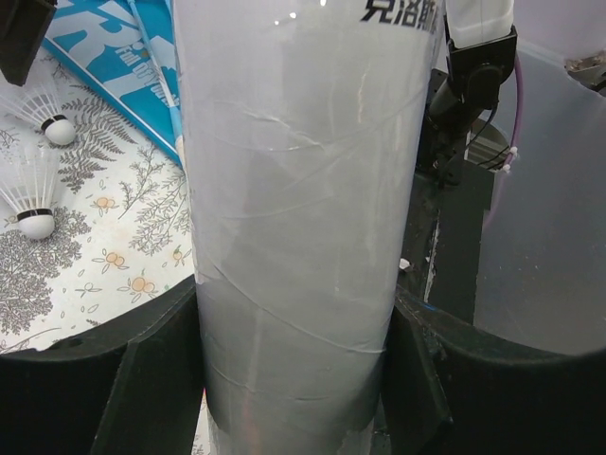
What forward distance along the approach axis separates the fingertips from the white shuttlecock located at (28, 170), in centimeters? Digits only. 18.8
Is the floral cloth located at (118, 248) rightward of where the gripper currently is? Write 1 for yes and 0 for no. 0
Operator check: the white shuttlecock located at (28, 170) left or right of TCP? left
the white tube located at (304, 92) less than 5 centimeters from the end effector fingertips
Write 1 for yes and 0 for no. 0
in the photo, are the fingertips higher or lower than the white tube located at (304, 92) lower
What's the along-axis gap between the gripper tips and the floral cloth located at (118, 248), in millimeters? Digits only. 125
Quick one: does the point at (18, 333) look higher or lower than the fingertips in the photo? lower
